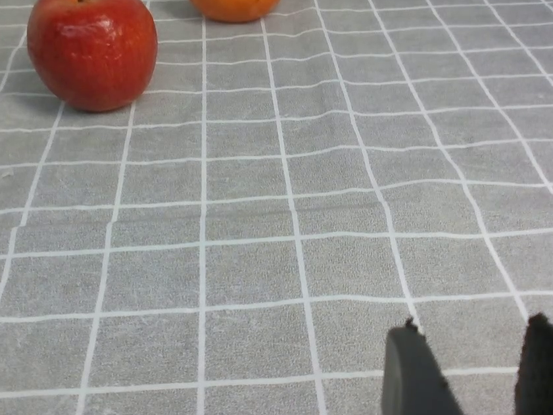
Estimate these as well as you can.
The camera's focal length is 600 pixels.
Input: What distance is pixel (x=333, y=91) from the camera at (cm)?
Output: approximately 41.9 centimetres
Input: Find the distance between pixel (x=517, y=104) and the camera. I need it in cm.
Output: approximately 41.0 centimetres
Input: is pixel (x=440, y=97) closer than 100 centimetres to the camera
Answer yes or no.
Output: yes
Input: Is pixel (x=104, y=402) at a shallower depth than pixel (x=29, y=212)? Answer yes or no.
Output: yes
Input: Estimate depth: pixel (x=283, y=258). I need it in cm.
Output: approximately 29.6 centimetres
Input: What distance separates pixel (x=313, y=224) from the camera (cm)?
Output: approximately 31.5 centimetres
